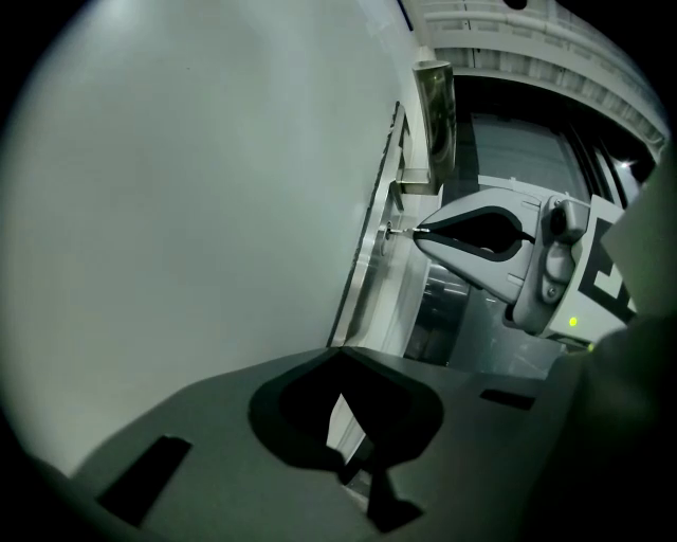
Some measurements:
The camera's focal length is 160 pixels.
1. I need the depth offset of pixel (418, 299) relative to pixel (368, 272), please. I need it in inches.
About 4.5 inches further away.
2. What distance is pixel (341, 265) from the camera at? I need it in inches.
5.1 inches from the camera.
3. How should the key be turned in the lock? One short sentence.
Hold it firmly and keep it straight while turning it gently.
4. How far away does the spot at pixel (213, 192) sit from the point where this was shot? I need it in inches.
It's about 1.8 inches away.
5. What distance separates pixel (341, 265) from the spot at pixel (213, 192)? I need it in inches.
Just about 3.9 inches.
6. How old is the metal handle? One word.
Unknown
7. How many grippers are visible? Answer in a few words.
Two grippers
